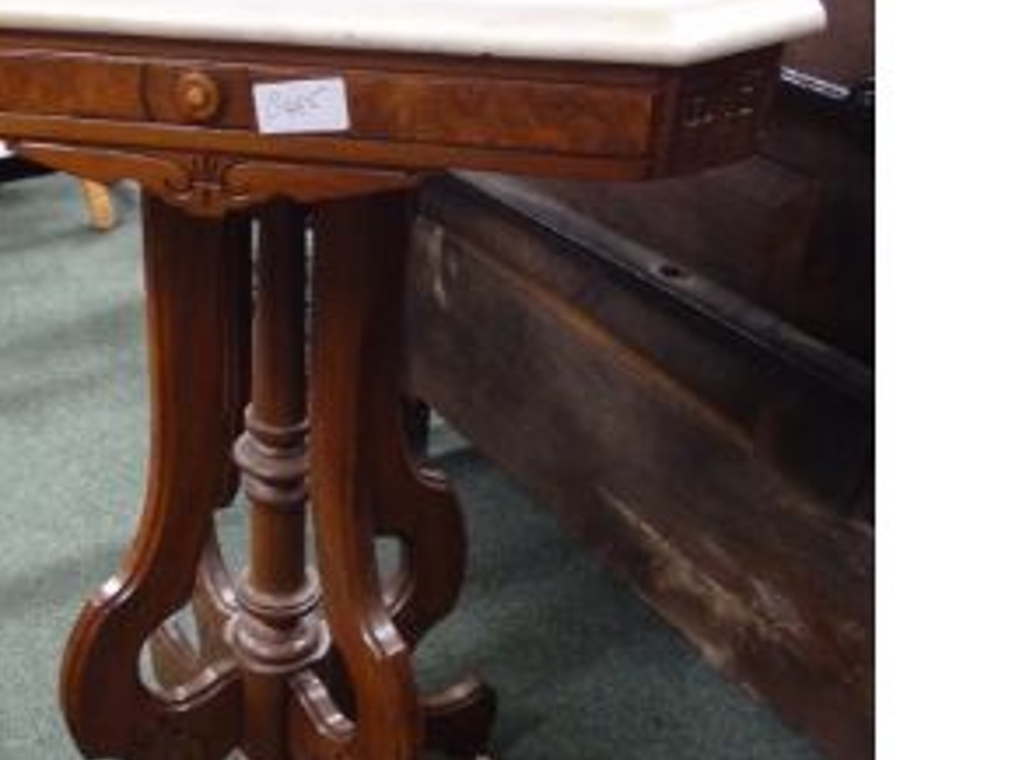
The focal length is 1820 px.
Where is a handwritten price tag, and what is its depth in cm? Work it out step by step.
Location: (302, 106)
Edge pixels: (257, 110), (344, 106)
Span in pixels = sqrt((344 - 257)^2 + (110 - 106)^2) = 87 px
Actual span: about 5.1 cm
Distance from the camera = focal length * actual span / span in pixels = 1820 * 5.1 / 87 = 106.7 cm
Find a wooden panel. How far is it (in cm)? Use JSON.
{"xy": [229, 117], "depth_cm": 108.2}
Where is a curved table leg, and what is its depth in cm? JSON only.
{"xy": [362, 614], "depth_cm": 138.1}
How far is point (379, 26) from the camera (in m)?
1.013
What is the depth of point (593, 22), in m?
0.993
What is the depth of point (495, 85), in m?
1.032
